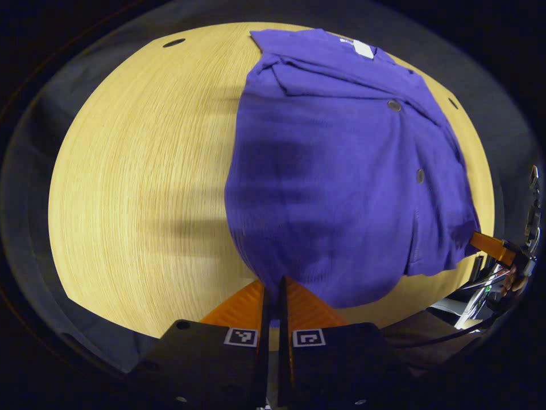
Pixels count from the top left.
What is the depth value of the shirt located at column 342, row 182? 17.1 cm
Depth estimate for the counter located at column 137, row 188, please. 16.9 cm
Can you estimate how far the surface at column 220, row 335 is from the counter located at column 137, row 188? 19.5 cm
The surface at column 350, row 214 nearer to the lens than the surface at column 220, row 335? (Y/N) N
